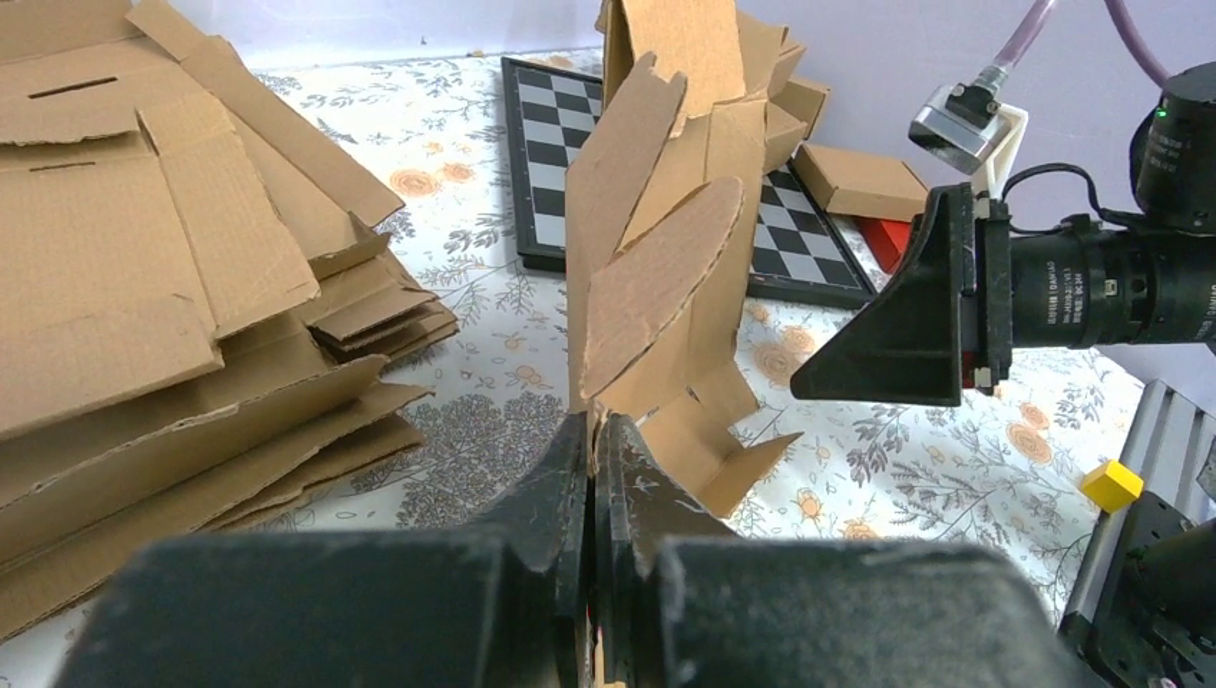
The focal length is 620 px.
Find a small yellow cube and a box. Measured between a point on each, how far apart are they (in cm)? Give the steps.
Small yellow cube: at (1112, 486), depth ≈ 45.5 cm
Box: at (863, 185), depth ≈ 61.0 cm
Offset in the image plane ≈ 29.3 cm
Depth offset = 61.0 - 45.5 = 15.5 cm
Distance = sqrt(offset in the image plane^2 + depth offset^2) = sqrt(29.3^2 + 15.5^2) = 33.1 cm
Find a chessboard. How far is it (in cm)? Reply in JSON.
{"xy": [808, 271], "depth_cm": 52.4}
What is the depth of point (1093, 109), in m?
0.58
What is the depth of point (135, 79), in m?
0.41
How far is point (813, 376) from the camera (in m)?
0.32
